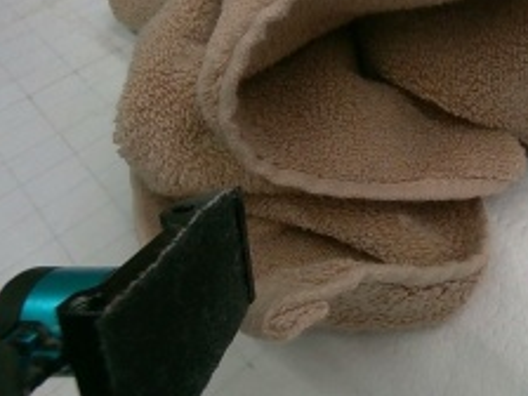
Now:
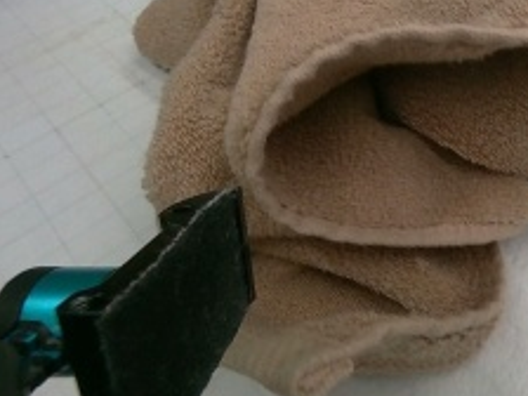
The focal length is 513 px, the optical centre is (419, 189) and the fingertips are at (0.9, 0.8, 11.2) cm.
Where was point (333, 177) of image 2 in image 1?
[311, 130]
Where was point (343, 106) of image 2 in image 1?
[322, 60]
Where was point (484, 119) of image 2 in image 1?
[466, 67]
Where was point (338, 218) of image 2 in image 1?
[316, 170]
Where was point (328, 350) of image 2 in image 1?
[303, 291]
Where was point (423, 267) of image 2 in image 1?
[405, 223]
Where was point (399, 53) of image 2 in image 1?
out of view
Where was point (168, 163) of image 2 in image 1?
[140, 116]
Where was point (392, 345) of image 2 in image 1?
[371, 294]
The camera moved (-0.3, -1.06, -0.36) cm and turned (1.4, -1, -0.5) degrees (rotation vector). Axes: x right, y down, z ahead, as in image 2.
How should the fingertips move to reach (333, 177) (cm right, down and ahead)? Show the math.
Match in image 1: (311, 130)
Lens distortion: small
With the camera's turn undone = (311, 130) rotated by (-1.4, 1, 0.5) degrees = (321, 142)
Shift in y = 142 − 177 = -35 px
Pixels from centre = 142 − 189 = -47 px
Depth = (focal length × move down − pixels from centre × move ahead) / shift = (513 × (-1.06) − (-47) × (-0.36)) / (-35) = (-543.78 − 16.92) / (-35) = -560.7 / (-35) = 16.0 cm
Right of the camera = (x − centre x) × depth / focal length = (333 − 419) × 16.0 / 513 = -2.7 cm
Down from the camera = (y − centre y) × depth / focal length = (177 − 189) × 16.0 / 513 = -0.4 cm
Offset = (right, down, depth) − fingertips = (-2.7, -0.4, 16.0) − (0.9, 0.8, 11.2) = (-3.6, -1.2, 4.8) cm
Between the fingers? no
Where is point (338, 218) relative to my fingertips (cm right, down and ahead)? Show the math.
Match in image 1: (316, 170)
Lens distortion: small
With the camera's turn undone = (316, 170) rotated by (-1.4, 1, 0.5) degrees = (325, 182)
Shift in y = 182 − 218 = -36 px
Pixels from centre = 182 − 189 = -7 px
Depth = (focal length × move down − pixels from centre × move ahead) / shift = (513 × (-1.06) − (-7) × (-0.36)) / (-36) = (-543.78 − 2.52) / (-36) = -546.3 / (-36) = 15.2 cm
Right of the camera = (x − centre x) × depth / focal length = (338 − 419) × 15.2 / 513 = -2.4 cm
Down from the camera = (y − centre y) × depth / focal length = (218 − 189) × 15.2 / 513 = 0.9 cm
Offset = (right, down, depth) − fingertips = (-2.4, 0.9, 15.2) − (0.9, 0.8, 11.2) = (-3.3, 0.1, 4.0) cm
Between the fingers? no
